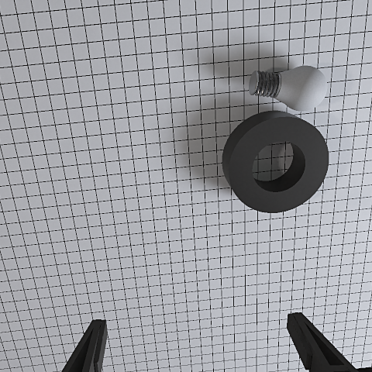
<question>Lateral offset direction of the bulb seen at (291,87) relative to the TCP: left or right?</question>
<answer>right</answer>
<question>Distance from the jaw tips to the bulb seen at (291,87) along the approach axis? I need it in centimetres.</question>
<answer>10.4 cm</answer>
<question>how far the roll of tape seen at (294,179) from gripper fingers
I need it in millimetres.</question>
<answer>134 mm</answer>
